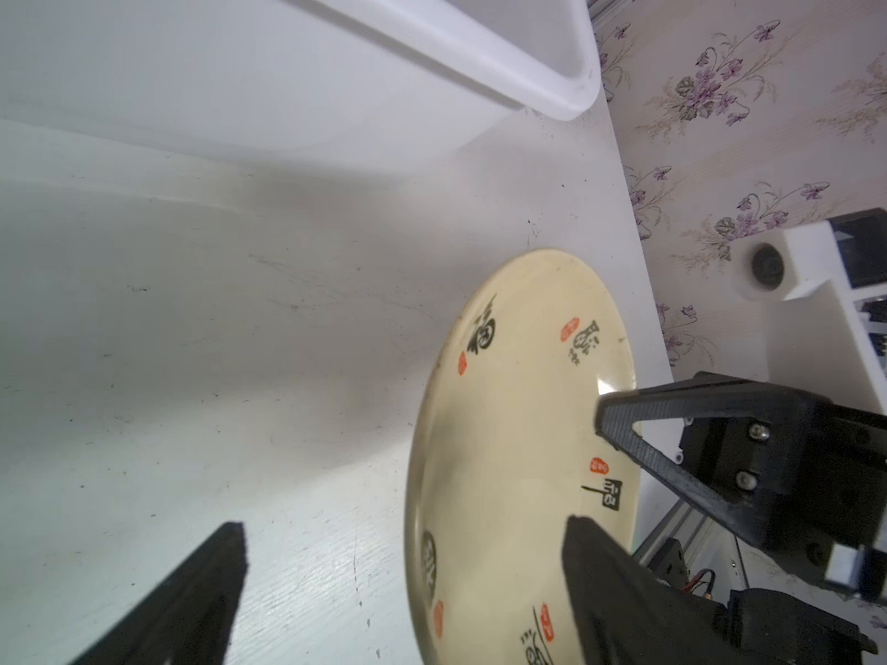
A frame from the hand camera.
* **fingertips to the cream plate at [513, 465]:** 7 centimetres.
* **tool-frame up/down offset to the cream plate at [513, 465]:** Down by 3 centimetres.
